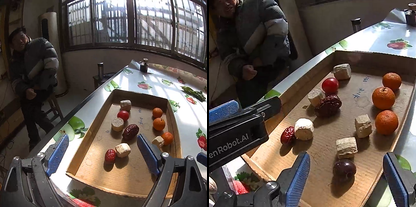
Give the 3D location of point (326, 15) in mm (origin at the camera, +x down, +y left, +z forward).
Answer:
(-1018, -119, 1610)

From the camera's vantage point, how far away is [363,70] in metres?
0.318

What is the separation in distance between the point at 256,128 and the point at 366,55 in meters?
0.284

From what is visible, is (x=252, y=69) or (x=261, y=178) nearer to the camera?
(x=261, y=178)

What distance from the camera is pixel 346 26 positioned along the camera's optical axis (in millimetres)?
1520

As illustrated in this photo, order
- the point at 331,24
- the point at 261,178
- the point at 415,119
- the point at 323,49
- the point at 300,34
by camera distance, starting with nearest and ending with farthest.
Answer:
the point at 261,178 < the point at 415,119 < the point at 331,24 < the point at 300,34 < the point at 323,49

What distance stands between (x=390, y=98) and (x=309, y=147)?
13.5 cm

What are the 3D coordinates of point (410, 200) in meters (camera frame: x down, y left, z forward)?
(0.046, -0.044, 0.052)

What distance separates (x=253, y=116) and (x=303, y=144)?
0.141 metres

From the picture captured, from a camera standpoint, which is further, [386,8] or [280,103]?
[386,8]

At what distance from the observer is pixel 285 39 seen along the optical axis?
3.228ft

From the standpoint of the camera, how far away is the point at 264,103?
141mm

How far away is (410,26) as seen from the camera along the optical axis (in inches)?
19.09

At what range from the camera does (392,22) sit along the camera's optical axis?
0.534 meters

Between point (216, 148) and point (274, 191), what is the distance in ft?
0.139

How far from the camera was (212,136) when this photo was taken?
0.252 ft

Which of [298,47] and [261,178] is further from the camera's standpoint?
[298,47]

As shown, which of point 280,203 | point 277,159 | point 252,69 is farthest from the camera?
point 252,69

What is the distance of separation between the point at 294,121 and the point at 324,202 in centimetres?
14.8

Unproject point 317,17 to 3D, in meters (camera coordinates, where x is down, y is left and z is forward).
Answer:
(-1.054, -0.010, 1.721)

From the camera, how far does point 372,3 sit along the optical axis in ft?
3.735

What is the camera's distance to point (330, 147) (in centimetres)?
20.4

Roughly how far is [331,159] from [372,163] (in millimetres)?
53
